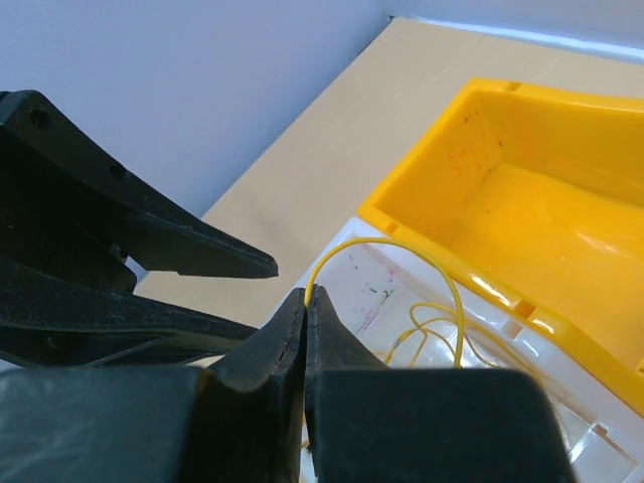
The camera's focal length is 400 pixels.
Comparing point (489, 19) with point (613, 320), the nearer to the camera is point (613, 320).
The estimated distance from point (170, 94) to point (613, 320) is 20.7 in.
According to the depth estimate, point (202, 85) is 20.7 in from the camera.
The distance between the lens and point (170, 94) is 20.3 in.
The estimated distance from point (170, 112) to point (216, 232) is 16.4 in.
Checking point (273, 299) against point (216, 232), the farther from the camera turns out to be point (273, 299).
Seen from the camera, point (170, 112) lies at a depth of 20.8 in.
